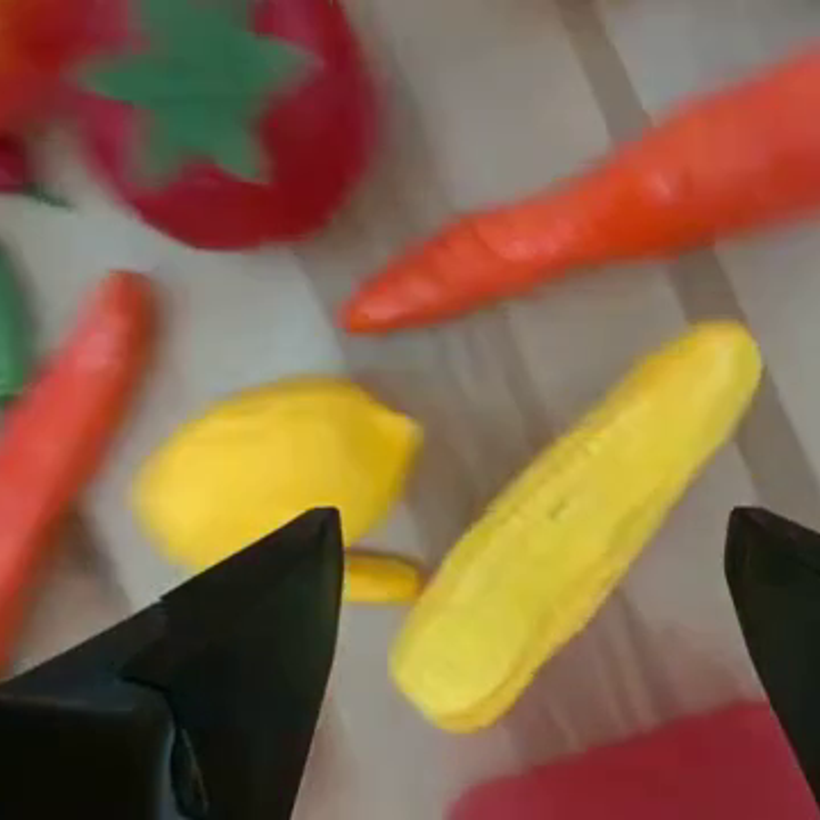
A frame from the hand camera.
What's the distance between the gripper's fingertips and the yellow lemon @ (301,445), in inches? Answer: approx. 3.0in
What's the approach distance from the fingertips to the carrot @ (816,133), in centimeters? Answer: approx. 6.8cm
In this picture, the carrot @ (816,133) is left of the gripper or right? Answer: right
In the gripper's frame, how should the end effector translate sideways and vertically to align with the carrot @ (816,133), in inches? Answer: right 2.5in; up 2.3in
